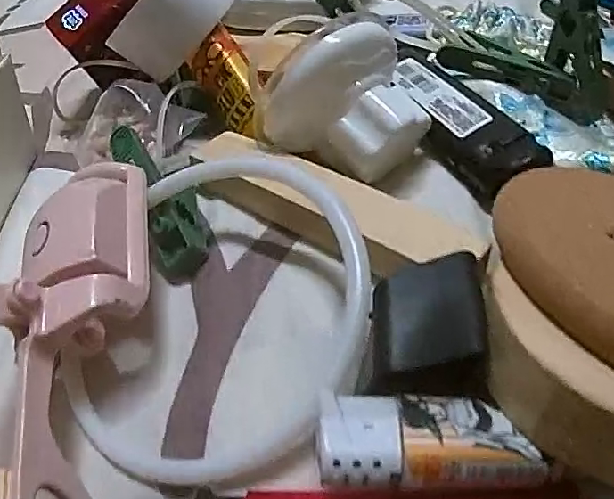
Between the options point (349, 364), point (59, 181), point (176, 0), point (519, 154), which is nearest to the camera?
point (349, 364)

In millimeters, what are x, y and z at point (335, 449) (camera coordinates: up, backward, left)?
(-34, -89, -4)

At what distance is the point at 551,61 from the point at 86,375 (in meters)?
0.190

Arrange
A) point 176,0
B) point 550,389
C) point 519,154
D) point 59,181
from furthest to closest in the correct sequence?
point 59,181 → point 176,0 → point 519,154 → point 550,389

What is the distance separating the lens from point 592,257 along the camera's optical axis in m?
0.101

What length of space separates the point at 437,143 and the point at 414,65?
4.0cm

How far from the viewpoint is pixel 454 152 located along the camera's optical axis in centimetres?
16.4

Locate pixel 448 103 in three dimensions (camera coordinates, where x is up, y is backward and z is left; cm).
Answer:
(4.9, -17.3, -4.4)

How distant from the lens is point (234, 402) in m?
0.120

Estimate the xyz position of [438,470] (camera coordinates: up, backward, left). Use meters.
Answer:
(-0.038, -0.088, -0.023)

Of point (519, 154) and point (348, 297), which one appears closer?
point (348, 297)

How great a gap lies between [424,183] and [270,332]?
0.226 feet

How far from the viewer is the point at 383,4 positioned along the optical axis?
0.275 meters

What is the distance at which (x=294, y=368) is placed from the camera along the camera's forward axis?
0.124 m

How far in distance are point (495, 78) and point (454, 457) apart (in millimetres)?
149

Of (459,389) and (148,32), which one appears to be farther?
(148,32)

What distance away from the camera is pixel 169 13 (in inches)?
6.98

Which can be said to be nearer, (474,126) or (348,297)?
(348,297)

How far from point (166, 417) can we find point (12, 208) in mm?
124

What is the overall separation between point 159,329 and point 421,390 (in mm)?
72

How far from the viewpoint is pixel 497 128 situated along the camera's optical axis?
16.0 centimetres

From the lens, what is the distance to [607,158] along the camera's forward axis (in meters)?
0.159

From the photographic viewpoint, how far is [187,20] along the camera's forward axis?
18.0cm
